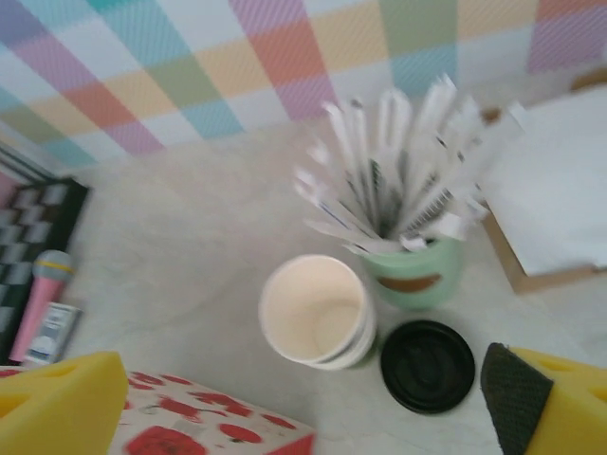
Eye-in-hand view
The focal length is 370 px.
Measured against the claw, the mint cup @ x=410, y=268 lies right.
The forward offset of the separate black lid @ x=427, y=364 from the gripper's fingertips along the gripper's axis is 20.7 cm.
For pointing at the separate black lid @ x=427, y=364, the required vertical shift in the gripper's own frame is down.
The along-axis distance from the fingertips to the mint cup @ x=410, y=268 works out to 20.1 cm.
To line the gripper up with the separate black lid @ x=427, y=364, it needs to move 12.7 cm to the right.
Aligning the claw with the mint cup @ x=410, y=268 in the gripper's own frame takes 9.2 cm to the right and 9.7 cm down.
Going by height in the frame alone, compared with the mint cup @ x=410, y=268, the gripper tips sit lower.
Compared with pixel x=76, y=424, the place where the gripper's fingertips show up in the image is higher.
